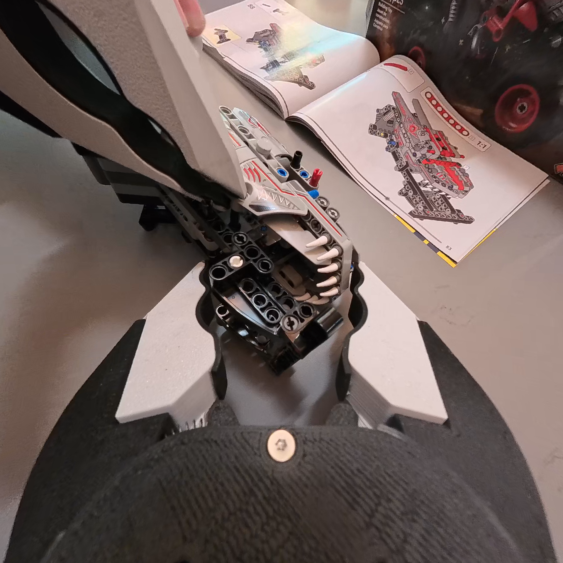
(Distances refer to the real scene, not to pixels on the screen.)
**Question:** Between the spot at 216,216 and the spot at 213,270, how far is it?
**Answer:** 3.1 cm.

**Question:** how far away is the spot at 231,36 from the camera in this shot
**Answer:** 26.2 cm.

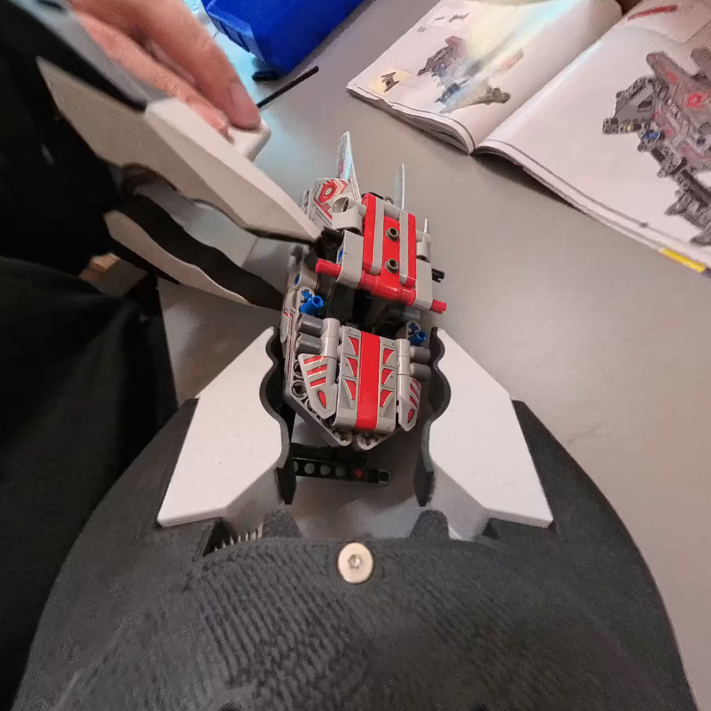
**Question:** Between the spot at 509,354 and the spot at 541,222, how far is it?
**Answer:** 8.7 cm.

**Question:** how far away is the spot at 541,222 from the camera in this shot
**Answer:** 17.9 cm.

